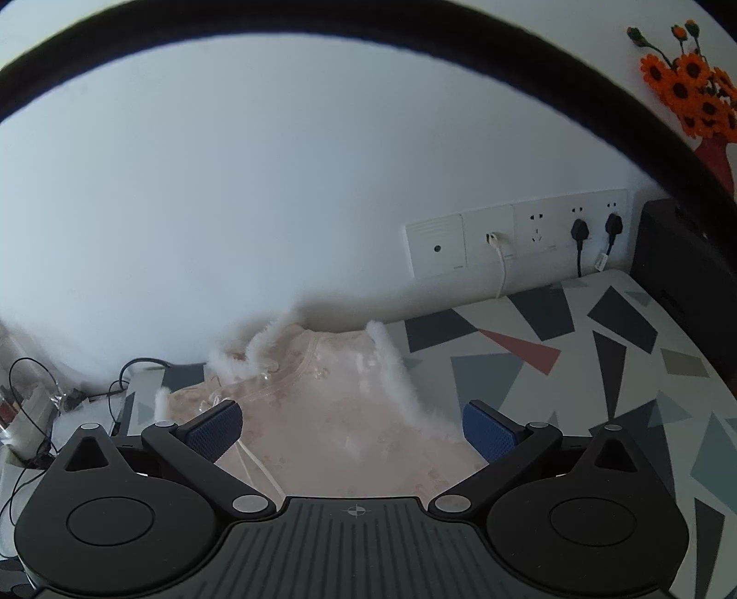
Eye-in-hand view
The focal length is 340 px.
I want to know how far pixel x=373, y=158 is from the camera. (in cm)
42.7 centimetres

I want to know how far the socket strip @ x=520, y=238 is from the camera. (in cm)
49.5 centimetres

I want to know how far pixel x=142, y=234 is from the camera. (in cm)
46.3 centimetres

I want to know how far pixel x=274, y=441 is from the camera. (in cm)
42.2 centimetres

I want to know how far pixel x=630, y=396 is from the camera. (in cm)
32.8 centimetres

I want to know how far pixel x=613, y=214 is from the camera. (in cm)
46.0 centimetres

